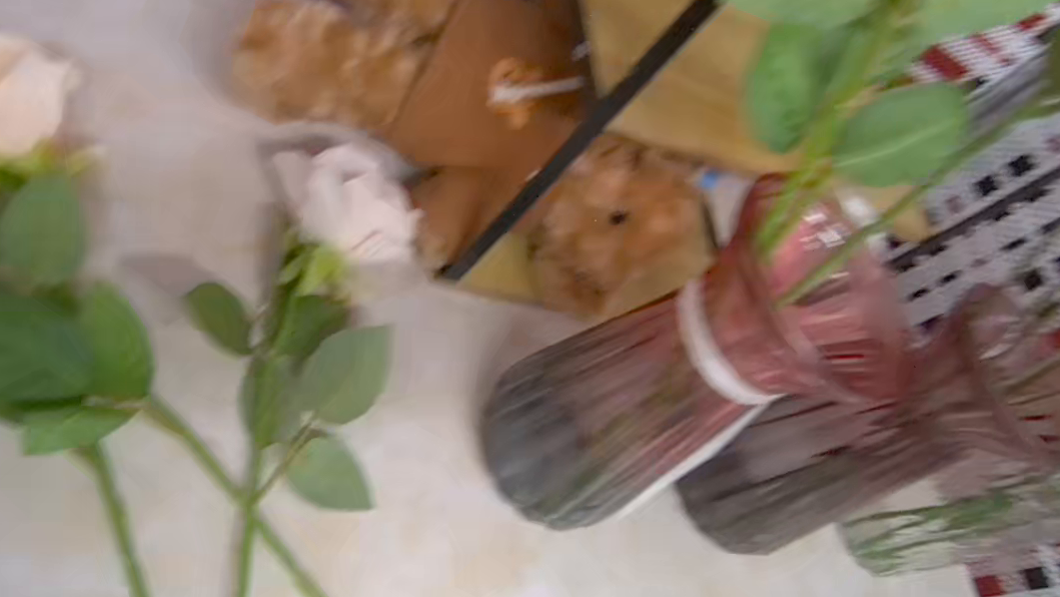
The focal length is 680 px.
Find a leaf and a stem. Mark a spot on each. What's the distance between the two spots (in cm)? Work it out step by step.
Leaf: pixel (342, 381), depth ~ 36.1 cm
Stem: pixel (162, 414), depth ~ 32.7 cm
Gap in the image plane ~ 8.1 cm
Depth gap = 36.1 - 32.7 = 3.4 cm
Straight-line distance = sqrt(gap in the image plane**2 + depth gap**2) = sqrt(8.1**2 + 3.4**2) = 8.8 cm
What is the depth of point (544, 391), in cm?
37.2
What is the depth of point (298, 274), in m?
0.377
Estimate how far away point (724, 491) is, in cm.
45.7
